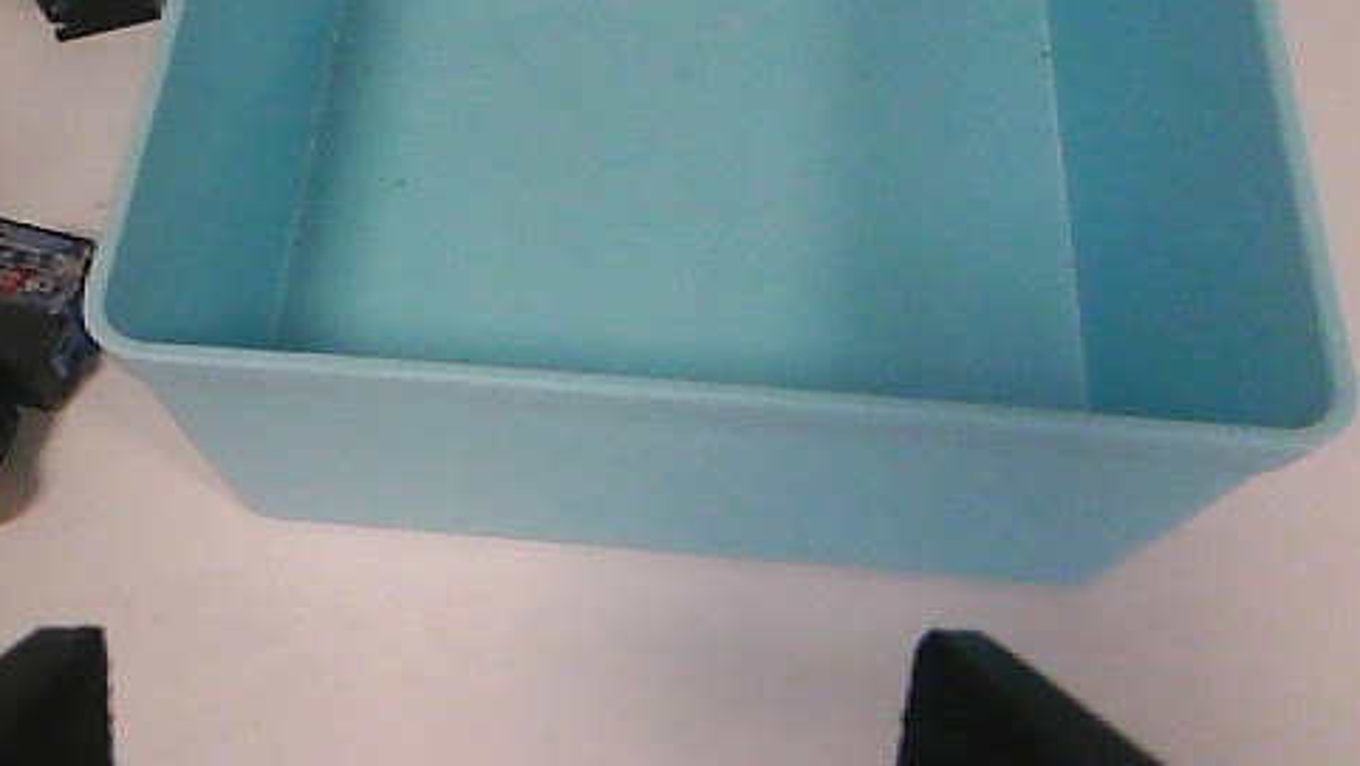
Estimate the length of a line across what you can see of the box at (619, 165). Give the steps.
True size: about 23.3 cm
Opposite edges: (131, 165), (1302, 165)
Size in pixels = 1302 - 131 = 1171 px
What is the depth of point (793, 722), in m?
0.33
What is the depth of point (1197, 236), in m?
0.31
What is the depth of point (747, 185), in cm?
39.7
